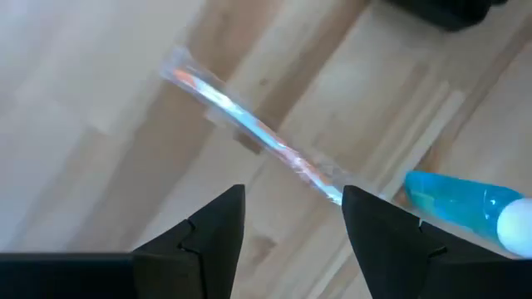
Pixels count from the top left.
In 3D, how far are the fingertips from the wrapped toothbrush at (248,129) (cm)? 7.5
